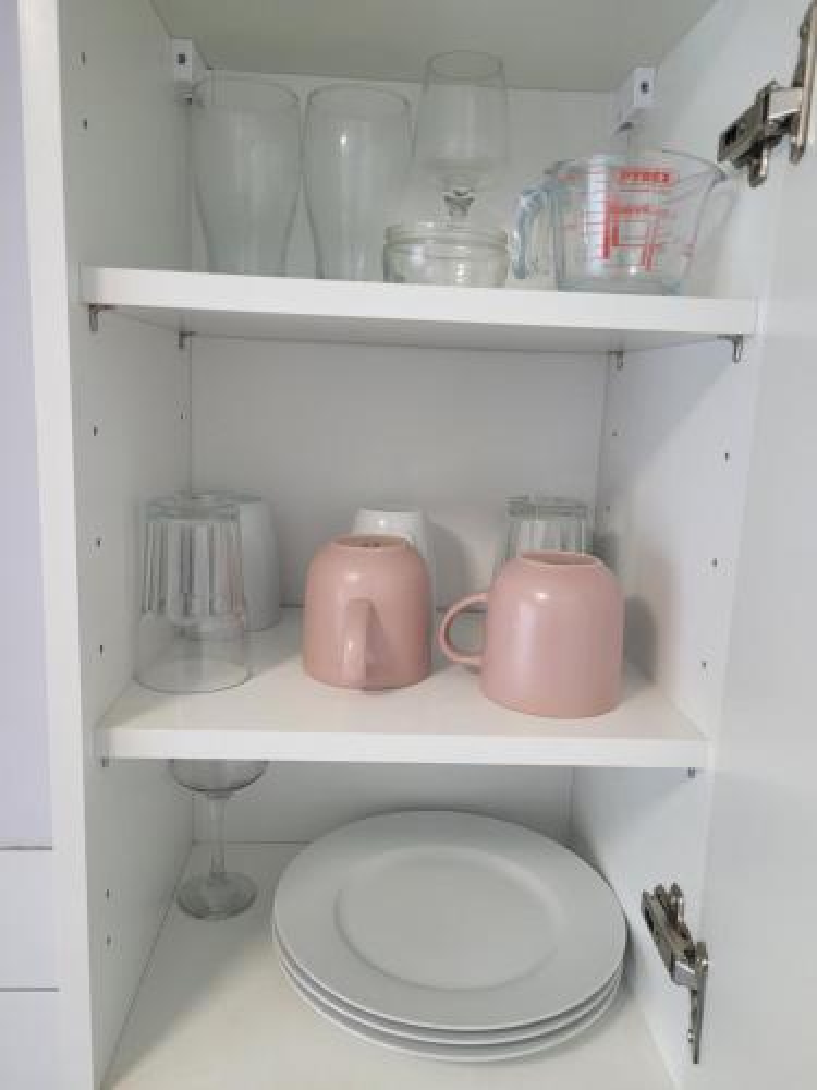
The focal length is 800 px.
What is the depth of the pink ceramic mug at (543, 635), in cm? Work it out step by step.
Edge pixels: (438, 635), (623, 635)
Real span ≈ 14.4 cm
Apparent span = 623 - 438 = 185 px
Depth = focal length × real span / apparent span = 800 × 14.4 / 185 = 62.3 cm
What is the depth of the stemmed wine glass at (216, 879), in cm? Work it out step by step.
Edge pixels: (218, 760), (215, 919)
Real span ≈ 17.0 cm
Apparent span = √((218 - 215)² + (919 - 760)²) = 159 px
Depth = focal length × real span / apparent span = 800 × 17.0 / 159 = 85.5 cm
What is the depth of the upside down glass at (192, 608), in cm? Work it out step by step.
Edge pixels: (188, 497), (187, 694)
Real span ≈ 17.3 cm
Apparent span = √((188 - 187)² + (694 - 497)²) = 197 px
Depth = focal length × real span / apparent span = 800 × 17.3 / 197 = 70.3 cm
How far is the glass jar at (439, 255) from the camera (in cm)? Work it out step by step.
Edge pixels: (384, 250), (508, 258)
Real span ≈ 9.7 cm
Apparent span = √((508 - 384)² + (258 - 250)²) = 124 px
Depth = focal length × real span / apparent span = 800 × 9.7 / 124 = 62.6 cm
